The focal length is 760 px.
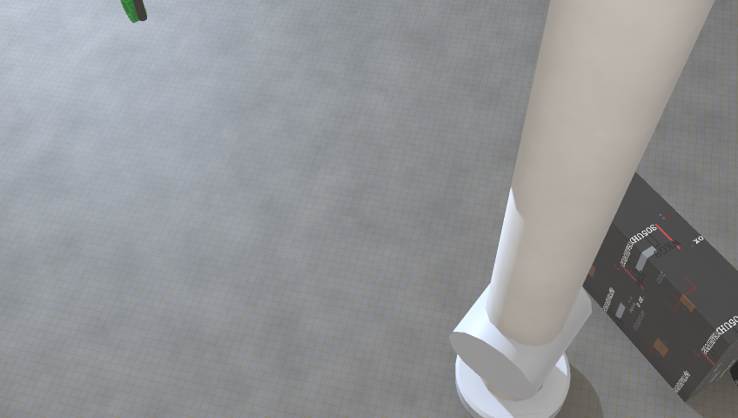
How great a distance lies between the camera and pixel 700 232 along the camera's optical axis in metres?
0.95

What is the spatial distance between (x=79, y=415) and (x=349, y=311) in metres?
0.34

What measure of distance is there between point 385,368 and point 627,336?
28.6cm

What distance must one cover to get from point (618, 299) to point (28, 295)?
742 millimetres

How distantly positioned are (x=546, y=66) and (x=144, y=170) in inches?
31.66

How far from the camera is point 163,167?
42.78 inches

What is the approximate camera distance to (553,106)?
411 mm

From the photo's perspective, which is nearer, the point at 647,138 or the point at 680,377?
the point at 647,138

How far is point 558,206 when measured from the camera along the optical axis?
47.8 centimetres

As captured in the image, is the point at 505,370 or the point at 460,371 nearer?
the point at 505,370

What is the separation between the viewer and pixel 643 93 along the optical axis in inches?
14.87

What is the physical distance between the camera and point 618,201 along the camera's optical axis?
49.1cm

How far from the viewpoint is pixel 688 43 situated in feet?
1.18

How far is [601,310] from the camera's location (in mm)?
907

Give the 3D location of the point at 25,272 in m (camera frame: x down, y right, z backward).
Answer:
(0.084, -0.460, -1.014)

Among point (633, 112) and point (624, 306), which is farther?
point (624, 306)

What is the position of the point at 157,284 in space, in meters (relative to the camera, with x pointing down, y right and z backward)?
(0.098, -0.275, -0.985)

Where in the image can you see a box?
(667, 291)
